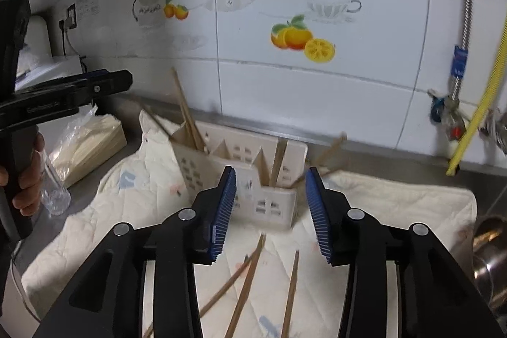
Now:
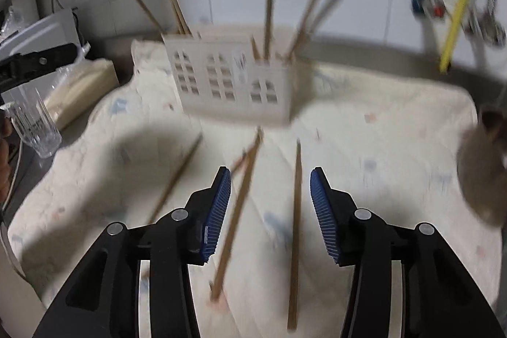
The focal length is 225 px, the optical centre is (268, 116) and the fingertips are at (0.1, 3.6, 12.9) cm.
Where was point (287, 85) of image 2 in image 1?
[291, 205]
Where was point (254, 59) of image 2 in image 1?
[260, 186]
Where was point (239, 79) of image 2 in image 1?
[245, 195]
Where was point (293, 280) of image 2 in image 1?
out of view
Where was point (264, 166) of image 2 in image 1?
[264, 273]
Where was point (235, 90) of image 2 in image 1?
[241, 201]
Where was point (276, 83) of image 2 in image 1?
[281, 204]
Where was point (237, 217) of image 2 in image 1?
[237, 317]
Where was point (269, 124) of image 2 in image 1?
[272, 229]
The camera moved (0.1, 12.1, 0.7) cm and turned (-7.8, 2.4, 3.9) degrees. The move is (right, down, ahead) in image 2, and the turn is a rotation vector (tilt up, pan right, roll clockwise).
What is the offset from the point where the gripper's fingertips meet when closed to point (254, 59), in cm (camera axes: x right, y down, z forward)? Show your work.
Same point in image 1: (260, 186)
Lens distortion: small
Without the rotation = (260, 186) rotated by (7.8, -2.4, -3.9) degrees = (255, 154)
Parallax in y = 154 - 59 = 95 px
Pixels from centre = 154 - 116 = 38 px
Depth = (focal length × move down - pixels from centre × move ahead) / parallax = (225 × 12.1 - 38 × 0.7) / 95 = (2722.5 - 26.6) / 95 = 2695.9 / 95 = 28.4 cm
Right of the camera ≈ -1.9 cm
Down from the camera ≈ -7.3 cm
Offset = (right, down, depth) - fingertips = (-1.9, -7.3, 28.4) - (0.1, 3.6, 12.9) = (-2.0, -10.9, 15.5) cm
Between the fingers? no
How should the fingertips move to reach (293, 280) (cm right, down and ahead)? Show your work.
Same point in image 1: out of view, so can't triangulate
Estimated depth ≈ 16.7 cm
Right of the camera ≈ 2.3 cm
Down from the camera ≈ 15.3 cm
Offset = (right, down, depth) - fingertips = (2.3, 15.3, 16.7) - (0.1, 3.6, 12.9) = (2.2, 11.7, 3.8) cm
Between the fingers? no
